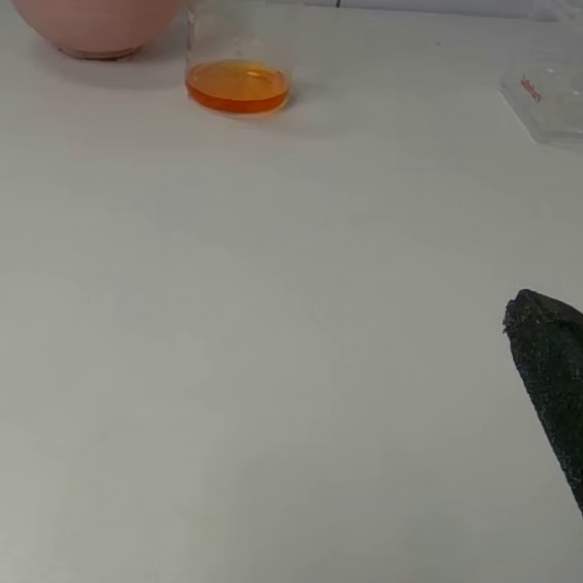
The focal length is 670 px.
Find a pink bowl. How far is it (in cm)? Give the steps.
Position in the image: (100, 10)
Edges: (20, 13), (175, 13)
Size in the image = 175 - 20 = 155 px
Physical size ~ 11.2 cm
Depth = focal length * physical size / size in the image = 670 * 11.2 / 155 = 48.4 cm
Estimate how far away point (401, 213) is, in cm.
37.8
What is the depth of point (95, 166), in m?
0.400
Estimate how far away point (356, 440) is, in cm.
26.6
